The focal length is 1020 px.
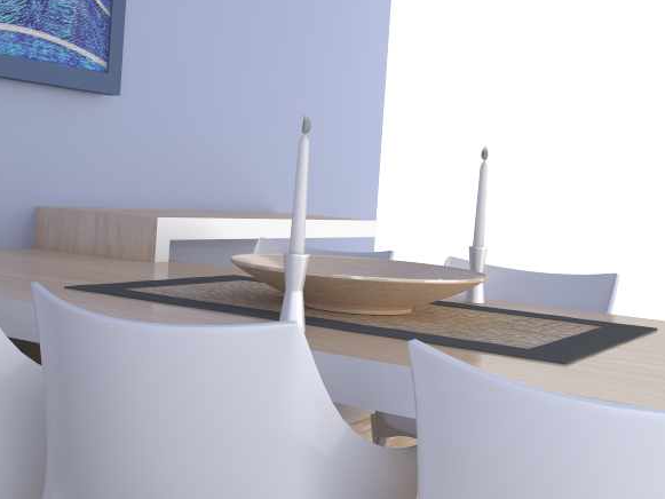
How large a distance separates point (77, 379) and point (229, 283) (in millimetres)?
993

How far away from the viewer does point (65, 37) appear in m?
2.87

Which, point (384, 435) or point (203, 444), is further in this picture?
point (384, 435)

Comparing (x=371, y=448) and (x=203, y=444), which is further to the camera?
(x=371, y=448)

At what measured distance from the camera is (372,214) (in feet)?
15.7

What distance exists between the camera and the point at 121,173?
10.6 ft

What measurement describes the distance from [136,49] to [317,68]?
115 centimetres

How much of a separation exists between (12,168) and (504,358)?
1.81m

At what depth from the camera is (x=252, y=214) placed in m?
3.51

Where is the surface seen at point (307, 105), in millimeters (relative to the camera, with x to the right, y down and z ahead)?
(-105, -596, 4195)

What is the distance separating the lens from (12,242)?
286 centimetres

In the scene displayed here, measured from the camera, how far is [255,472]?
1209mm

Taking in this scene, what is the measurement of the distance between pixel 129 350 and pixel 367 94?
3.54m

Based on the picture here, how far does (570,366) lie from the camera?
1.47 meters

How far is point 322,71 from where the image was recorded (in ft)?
14.0

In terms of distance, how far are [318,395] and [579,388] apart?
13.2 inches

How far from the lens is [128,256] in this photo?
275cm

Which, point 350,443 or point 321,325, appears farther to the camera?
point 321,325

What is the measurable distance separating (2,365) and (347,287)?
1.93 ft

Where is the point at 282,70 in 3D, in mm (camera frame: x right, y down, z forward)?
(-200, -711, 4002)

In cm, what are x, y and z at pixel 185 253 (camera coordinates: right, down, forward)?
(-52, 1, 357)

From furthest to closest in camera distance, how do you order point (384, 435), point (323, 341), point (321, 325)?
point (384, 435), point (321, 325), point (323, 341)

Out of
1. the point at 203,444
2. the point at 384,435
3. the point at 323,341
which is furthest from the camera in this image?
the point at 384,435
